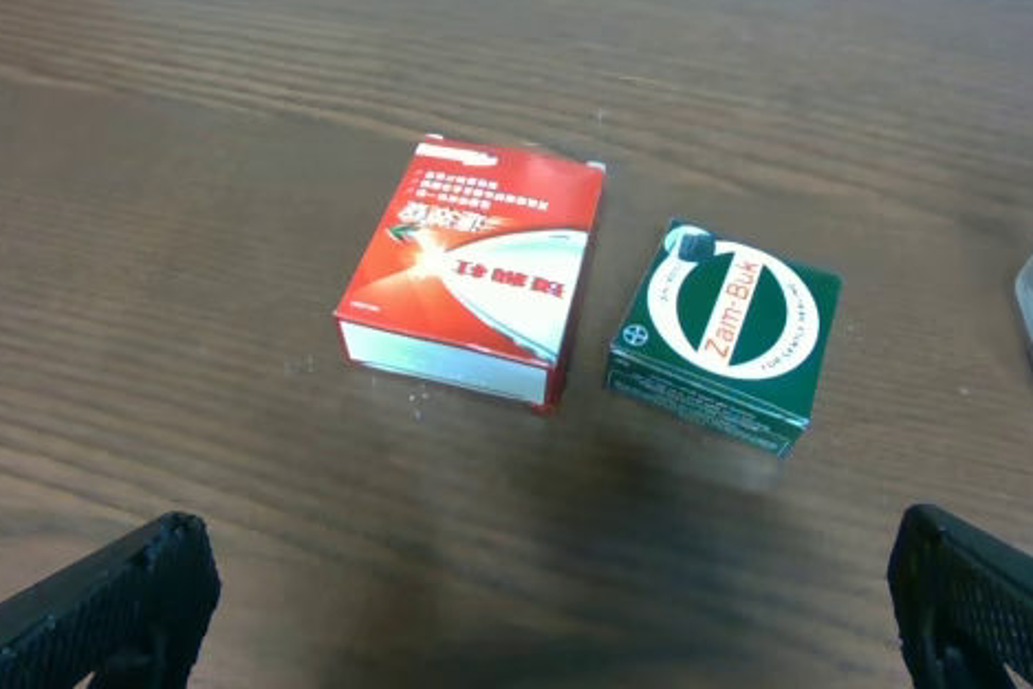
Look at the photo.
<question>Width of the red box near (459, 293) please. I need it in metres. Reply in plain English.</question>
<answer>roughly 0.069 m</answer>
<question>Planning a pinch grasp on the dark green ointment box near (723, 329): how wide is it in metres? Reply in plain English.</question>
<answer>0.061 m, roughly.</answer>
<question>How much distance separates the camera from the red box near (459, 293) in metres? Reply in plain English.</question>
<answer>I'd say 0.227 m.</answer>
